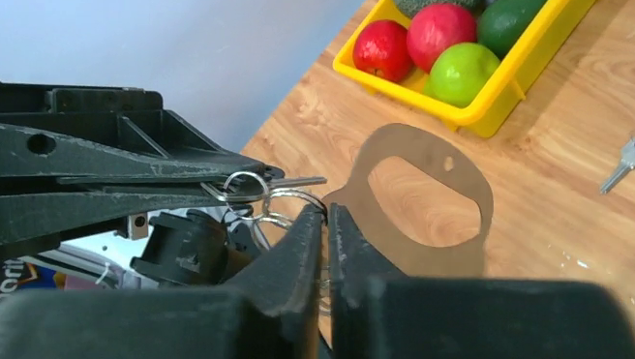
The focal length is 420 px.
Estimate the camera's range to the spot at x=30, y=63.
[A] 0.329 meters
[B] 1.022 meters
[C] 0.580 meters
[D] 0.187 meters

[C] 0.580 meters

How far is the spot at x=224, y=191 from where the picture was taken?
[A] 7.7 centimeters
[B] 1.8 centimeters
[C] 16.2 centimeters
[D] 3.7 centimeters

[C] 16.2 centimeters

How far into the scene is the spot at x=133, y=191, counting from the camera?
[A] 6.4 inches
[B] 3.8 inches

[A] 6.4 inches

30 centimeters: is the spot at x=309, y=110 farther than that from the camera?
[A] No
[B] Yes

[B] Yes

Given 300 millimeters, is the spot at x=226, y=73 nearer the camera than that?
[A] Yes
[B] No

[B] No

